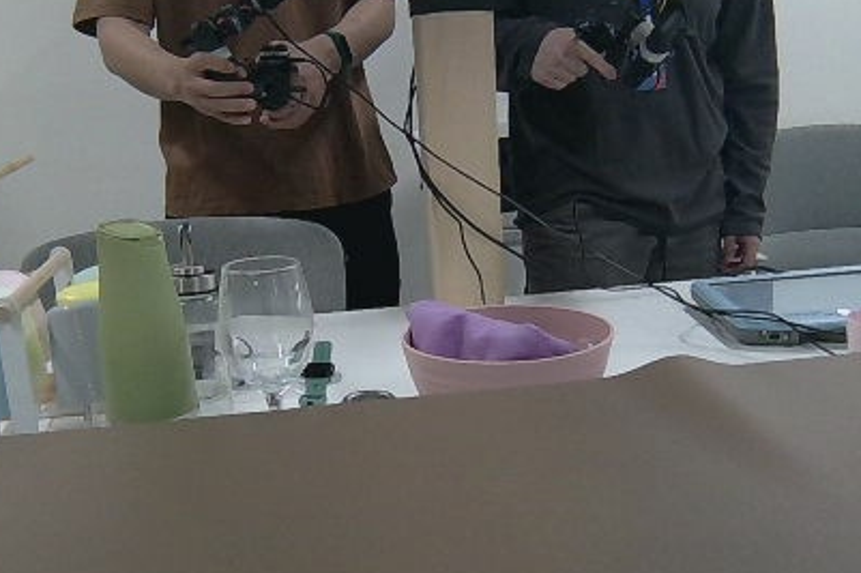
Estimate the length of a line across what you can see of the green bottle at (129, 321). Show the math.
Physical span ≈ 5.9 cm
Edge pixels: (100, 325), (181, 315)
Span in pixels = √((181 - 100)² + (325 - 315)²) = 82 px
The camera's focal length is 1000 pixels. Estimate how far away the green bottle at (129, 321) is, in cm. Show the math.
Distance = focal length × physical span / span in pixels = 1000 × 5.9 / 82 = 72.0 cm
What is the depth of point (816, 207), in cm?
237.9
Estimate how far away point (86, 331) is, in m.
0.81
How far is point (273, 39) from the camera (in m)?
1.68
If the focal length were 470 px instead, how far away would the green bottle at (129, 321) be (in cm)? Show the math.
Distance = focal length × physical span / span in pixels = 470 × 5.9 / 82 = 33.8 cm
